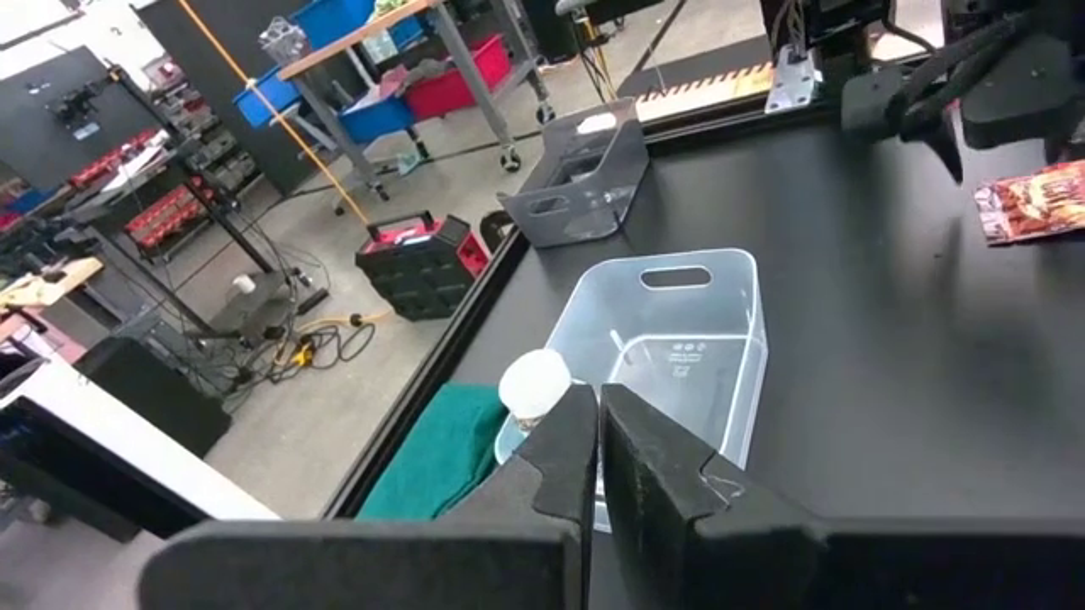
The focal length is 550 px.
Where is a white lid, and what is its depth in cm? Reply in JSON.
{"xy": [536, 380], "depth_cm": 33.7}
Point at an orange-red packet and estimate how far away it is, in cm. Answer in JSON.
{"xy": [1029, 205], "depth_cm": 40.9}
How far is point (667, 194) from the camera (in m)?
0.649
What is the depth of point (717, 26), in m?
3.418
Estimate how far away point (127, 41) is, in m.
4.246
